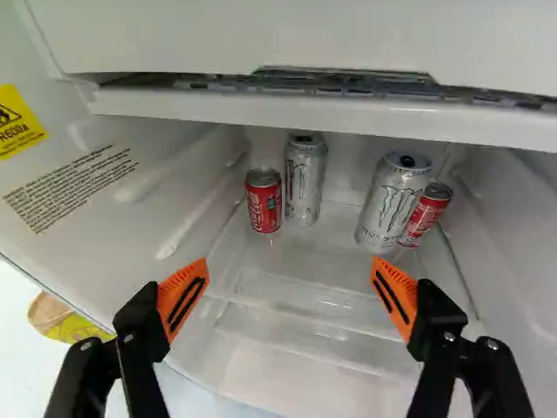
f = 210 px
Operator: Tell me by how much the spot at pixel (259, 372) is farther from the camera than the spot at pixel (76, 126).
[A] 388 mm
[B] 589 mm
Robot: A
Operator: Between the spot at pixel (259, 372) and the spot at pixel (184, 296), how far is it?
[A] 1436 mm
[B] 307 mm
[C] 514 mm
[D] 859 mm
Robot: C
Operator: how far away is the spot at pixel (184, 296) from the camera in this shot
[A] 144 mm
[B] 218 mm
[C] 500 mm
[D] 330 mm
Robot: A
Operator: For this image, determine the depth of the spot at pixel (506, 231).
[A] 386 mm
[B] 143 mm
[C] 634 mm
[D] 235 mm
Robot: D
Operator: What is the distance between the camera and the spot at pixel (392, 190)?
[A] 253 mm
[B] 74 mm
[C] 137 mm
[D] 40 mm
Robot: A
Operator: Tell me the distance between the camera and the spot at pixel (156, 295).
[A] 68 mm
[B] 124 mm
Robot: B
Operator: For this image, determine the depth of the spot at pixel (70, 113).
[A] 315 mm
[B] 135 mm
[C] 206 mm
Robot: B
